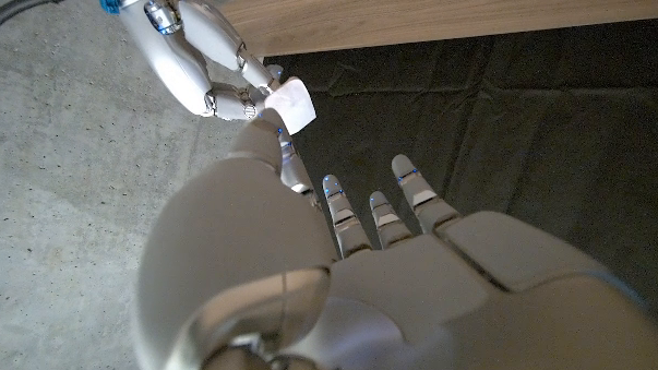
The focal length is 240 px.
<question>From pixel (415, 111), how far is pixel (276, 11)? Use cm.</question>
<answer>Around 39.3 cm</answer>
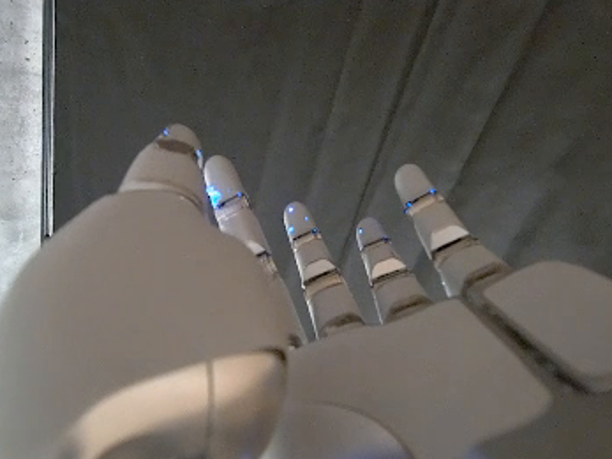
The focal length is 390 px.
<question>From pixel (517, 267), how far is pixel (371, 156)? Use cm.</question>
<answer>Around 21.3 cm</answer>
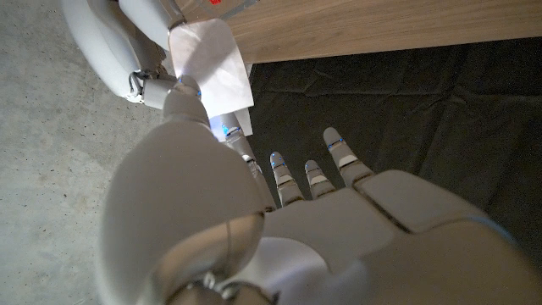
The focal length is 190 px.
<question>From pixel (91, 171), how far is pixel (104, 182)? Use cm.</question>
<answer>Around 5.6 cm</answer>
